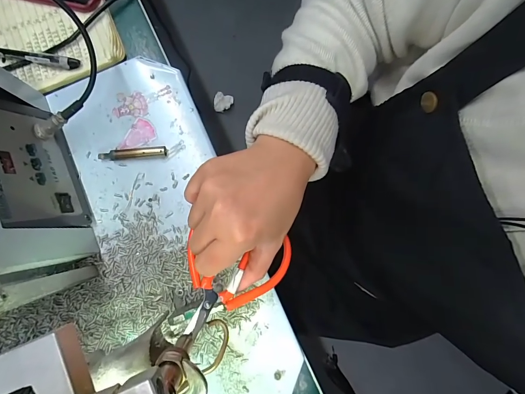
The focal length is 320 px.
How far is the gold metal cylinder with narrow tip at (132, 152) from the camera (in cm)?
33.7
